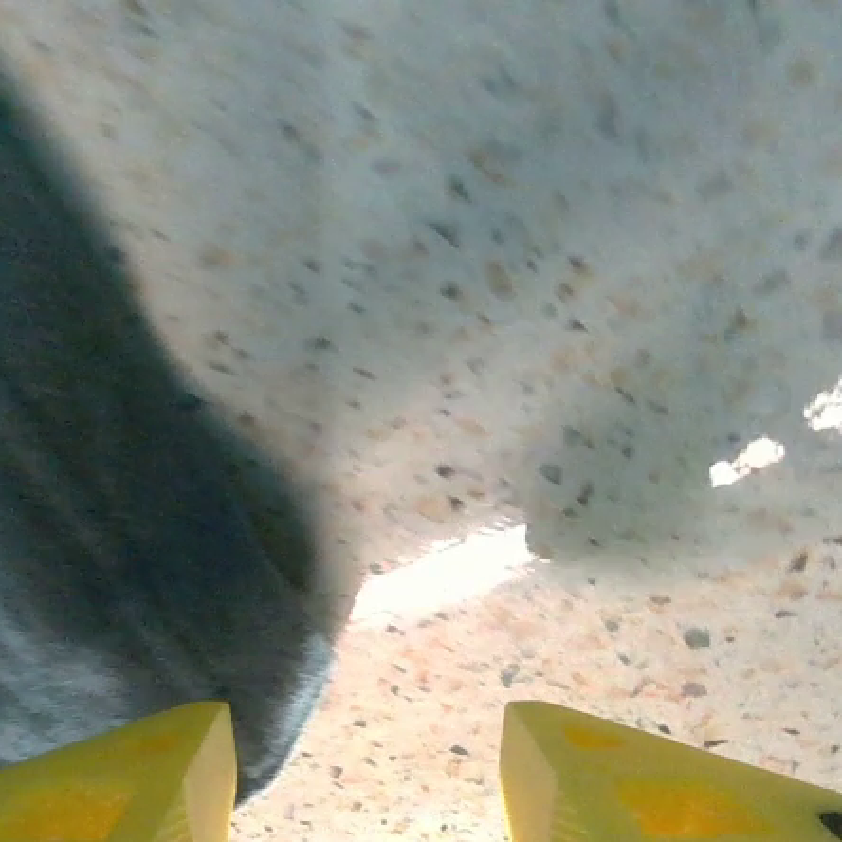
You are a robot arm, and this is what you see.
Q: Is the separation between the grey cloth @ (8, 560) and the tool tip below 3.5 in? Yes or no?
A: yes
